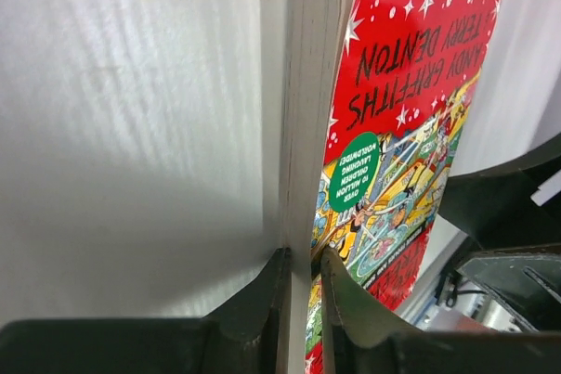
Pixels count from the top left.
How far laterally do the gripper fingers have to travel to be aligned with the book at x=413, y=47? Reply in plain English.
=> Taken left-right from the claw, the book at x=413, y=47 is located 3.6 centimetres to the right.
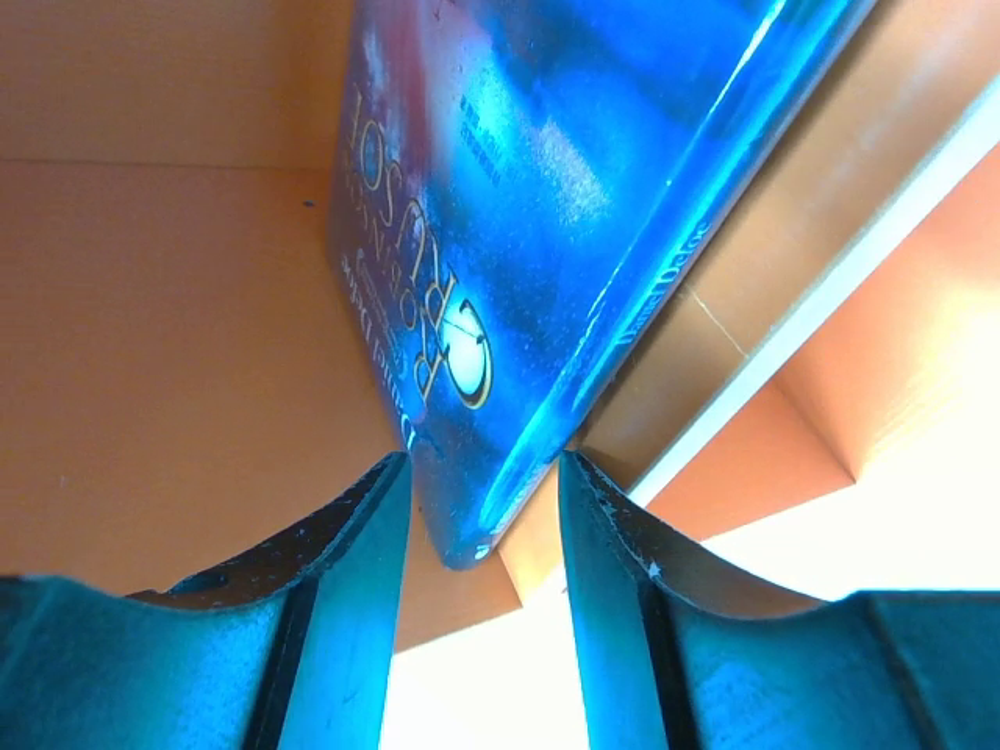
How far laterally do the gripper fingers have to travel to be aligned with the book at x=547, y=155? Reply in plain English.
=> Taken left-right from the claw, the book at x=547, y=155 is located 1.3 centimetres to the right.
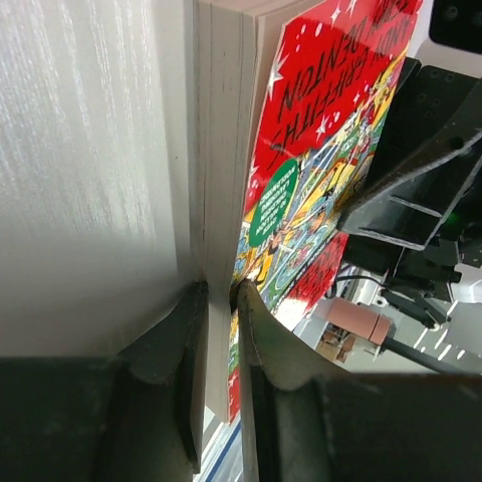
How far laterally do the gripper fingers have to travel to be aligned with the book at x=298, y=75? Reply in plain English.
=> Taken left-right from the claw, the book at x=298, y=75 is located 1.9 centimetres to the right.
